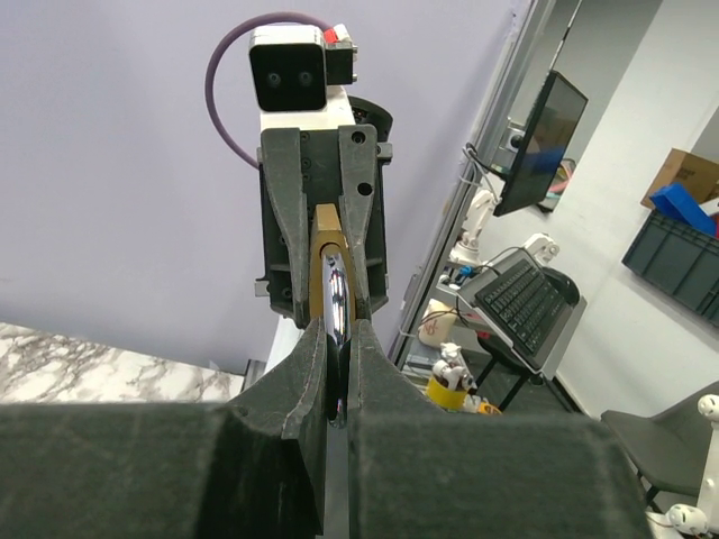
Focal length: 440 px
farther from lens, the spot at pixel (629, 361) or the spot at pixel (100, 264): spot at pixel (629, 361)
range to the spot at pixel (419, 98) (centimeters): 73.6
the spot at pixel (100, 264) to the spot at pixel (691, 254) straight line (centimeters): 246.5
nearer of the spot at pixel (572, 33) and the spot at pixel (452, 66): spot at pixel (452, 66)
